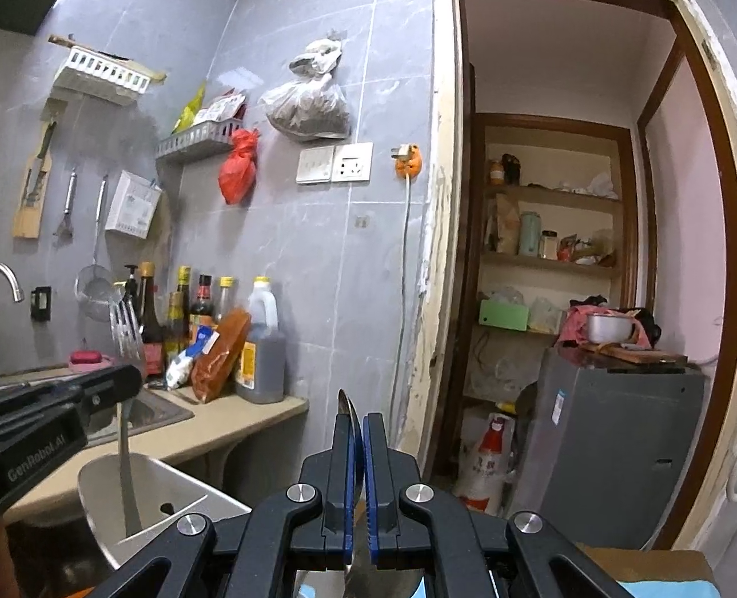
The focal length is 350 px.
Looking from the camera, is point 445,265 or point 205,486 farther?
point 445,265

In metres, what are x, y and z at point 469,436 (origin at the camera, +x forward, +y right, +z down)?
(1.782, 0.568, 0.749)

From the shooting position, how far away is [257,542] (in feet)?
0.187

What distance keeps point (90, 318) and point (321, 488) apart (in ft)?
3.032

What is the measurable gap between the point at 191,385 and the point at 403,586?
28.82 inches

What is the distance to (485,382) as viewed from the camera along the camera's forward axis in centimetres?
178.3

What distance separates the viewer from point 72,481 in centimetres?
25.9

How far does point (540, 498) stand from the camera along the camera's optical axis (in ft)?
2.824

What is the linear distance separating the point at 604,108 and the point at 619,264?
3.014ft

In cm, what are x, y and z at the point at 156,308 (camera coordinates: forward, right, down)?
(74.7, -51.5, 1.3)

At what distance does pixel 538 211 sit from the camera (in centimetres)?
177.9

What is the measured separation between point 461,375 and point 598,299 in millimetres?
856

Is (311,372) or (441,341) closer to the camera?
(441,341)

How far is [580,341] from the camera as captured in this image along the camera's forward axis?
4.298 feet

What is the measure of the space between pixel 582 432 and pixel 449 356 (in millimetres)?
496

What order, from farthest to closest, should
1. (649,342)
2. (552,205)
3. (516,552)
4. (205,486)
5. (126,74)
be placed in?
(552,205)
(649,342)
(126,74)
(205,486)
(516,552)

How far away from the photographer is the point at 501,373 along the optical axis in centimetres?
175.3

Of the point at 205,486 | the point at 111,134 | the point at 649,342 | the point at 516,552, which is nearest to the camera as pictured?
the point at 516,552

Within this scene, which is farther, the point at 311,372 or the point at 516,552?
the point at 311,372

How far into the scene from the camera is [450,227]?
2.117 feet

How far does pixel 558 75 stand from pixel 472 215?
108.9 centimetres

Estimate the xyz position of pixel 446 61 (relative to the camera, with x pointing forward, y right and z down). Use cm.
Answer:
(62.9, 17.3, -52.2)

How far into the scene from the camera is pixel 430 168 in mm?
639
